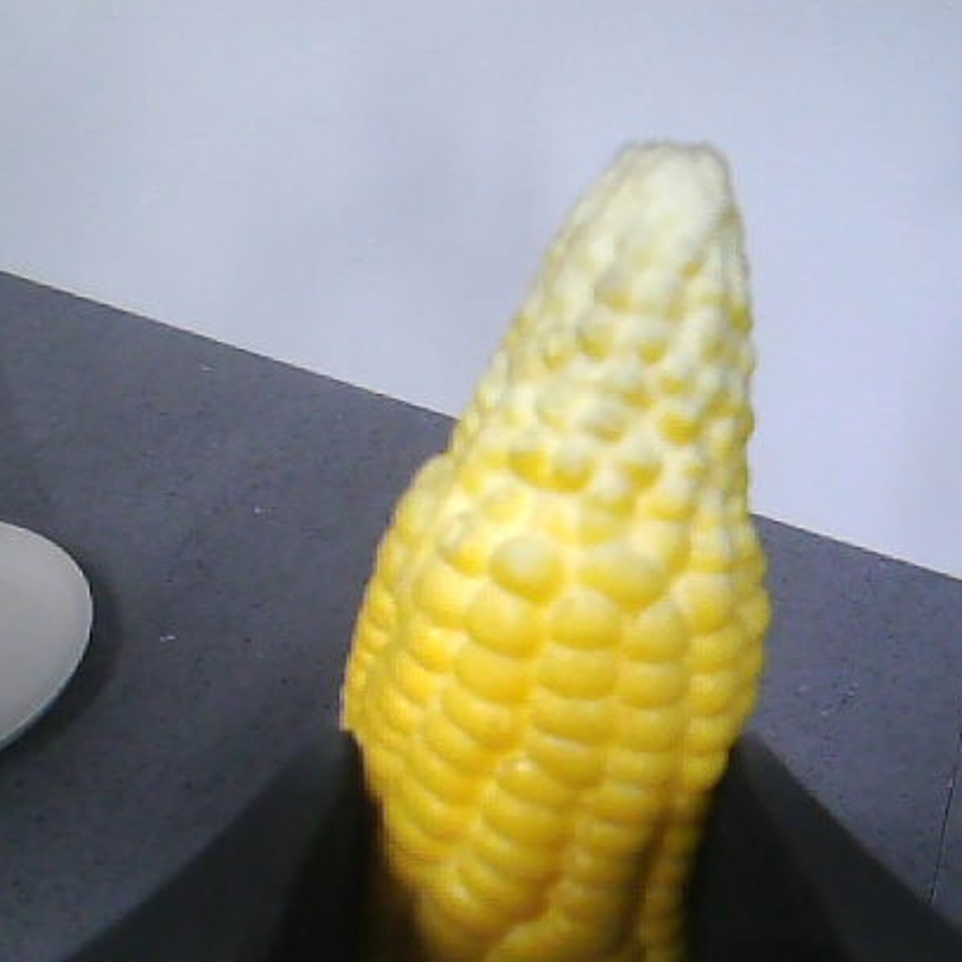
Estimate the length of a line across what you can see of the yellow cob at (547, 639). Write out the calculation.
Actual size ≈ 3.9 cm
Edges: (358, 628), (760, 652)
Size in pixels = √((760 - 358)² + (652 - 628)²) = 403 px
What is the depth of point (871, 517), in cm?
74.2
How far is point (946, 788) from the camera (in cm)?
61.4
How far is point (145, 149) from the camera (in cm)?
81.9
